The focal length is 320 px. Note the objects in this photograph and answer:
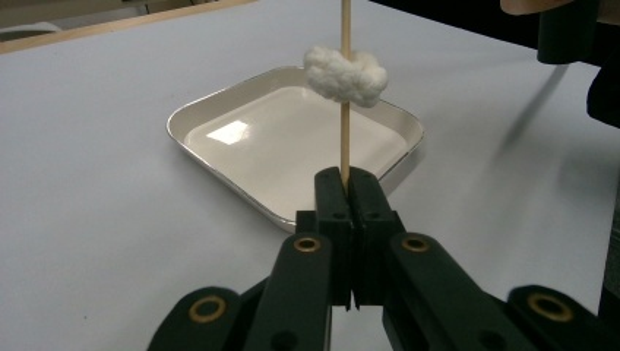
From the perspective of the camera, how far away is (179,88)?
0.29 meters

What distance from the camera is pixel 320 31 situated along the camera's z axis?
1.418ft

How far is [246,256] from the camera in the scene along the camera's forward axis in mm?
171

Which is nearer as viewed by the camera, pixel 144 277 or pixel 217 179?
pixel 144 277

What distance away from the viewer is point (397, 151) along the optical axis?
245 mm

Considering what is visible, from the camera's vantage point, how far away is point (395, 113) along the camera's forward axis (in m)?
0.26

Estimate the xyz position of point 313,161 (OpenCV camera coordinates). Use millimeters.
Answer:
(2, -10, 229)

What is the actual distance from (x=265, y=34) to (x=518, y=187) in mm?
335

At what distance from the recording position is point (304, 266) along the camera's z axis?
0.06 metres

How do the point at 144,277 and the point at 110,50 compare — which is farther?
the point at 110,50

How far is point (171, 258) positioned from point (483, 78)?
0.37m

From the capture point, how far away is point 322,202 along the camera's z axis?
87 mm

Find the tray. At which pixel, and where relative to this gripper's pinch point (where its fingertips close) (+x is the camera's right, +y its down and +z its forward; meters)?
[220, 122], offset (-0.082, -0.051, 0.141)

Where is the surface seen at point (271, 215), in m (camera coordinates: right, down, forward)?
(-0.021, 0.021, 0.171)

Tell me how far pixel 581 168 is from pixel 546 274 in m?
0.13

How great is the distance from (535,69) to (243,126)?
369 millimetres

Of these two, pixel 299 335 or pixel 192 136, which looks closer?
pixel 299 335

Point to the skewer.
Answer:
(345, 144)

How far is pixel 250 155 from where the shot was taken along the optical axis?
22.8 centimetres
